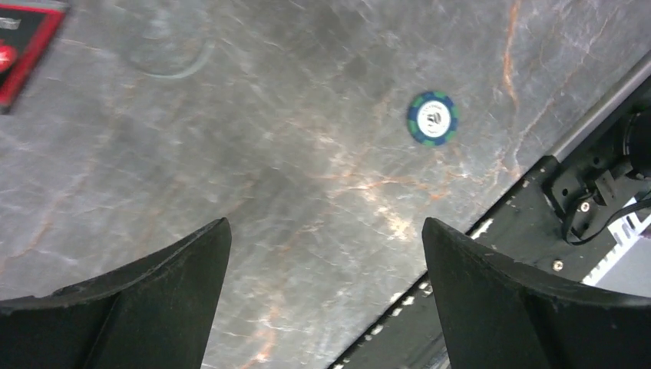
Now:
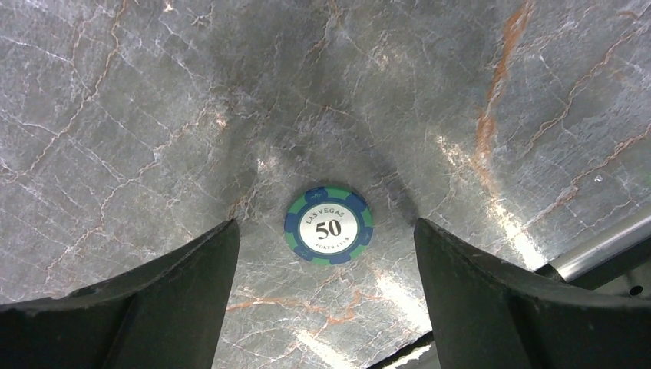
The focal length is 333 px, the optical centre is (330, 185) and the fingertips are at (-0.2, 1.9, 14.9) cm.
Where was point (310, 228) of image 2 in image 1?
[424, 117]
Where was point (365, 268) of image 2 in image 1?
[452, 152]
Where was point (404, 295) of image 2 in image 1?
[475, 174]
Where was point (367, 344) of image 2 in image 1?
[453, 219]
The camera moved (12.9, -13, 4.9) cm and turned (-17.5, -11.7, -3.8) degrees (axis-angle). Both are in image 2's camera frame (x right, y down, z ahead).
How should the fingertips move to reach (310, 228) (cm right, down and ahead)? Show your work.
Match in image 1: (424, 117)
Lens distortion: small
Without the rotation = (424, 117) rotated by (17.5, 11.7, 3.8) degrees = (531, -2)
Parallax in y = -2 - 228 = -230 px
Pixels from centre = -2 - 185 = -187 px
Depth = (focal length * move down - pixels from centre * move ahead) / parallax = (333 * (-13) - (-187) * 4.9) / (-230) = (-4329 - (-916.3)) / (-230) = -3412.7 / (-230) = 14.8 cm
Right of the camera = (x - centre x) * depth / focal length = (310 - 330) * 14.8 / 333 = -0.9 cm
Down from the camera = (y - centre y) * depth / focal length = (228 - 185) * 14.8 / 333 = 1.9 cm
From the fingertips = (right, down, depth) - fingertips = (-0.9, 1.9, 14.8) - (-0.2, 1.9, 14.9) = (-0.7, 0.0, -0.1) cm
Would the fingertips close on that exact spot? yes
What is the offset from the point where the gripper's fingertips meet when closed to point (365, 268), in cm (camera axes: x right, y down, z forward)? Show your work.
Match in image 1: (452, 152)
Lens distortion: small
Without the rotation = (452, 152) rotated by (17.5, 11.7, 3.8) degrees = (558, 45)
Parallax in y = 45 - 268 = -223 px
Pixels from centre = 45 - 185 = -140 px
Depth = (focal length * move down - pixels from centre * move ahead) / parallax = (333 * (-13) - (-140) * 4.9) / (-223) = (-4329 - (-686)) / (-223) = -3643 / (-223) = 16.3 cm
Right of the camera = (x - centre x) * depth / focal length = (365 - 330) * 16.3 / 333 = 1.7 cm
Down from the camera = (y - centre y) * depth / focal length = (268 - 185) * 16.3 / 333 = 4.1 cm
From the fingertips = (right, down, depth) - fingertips = (1.7, 4.1, 16.3) - (-0.2, 1.9, 14.9) = (1.9, 2.2, 1.4) cm
Would the fingertips close on that exact spot? no
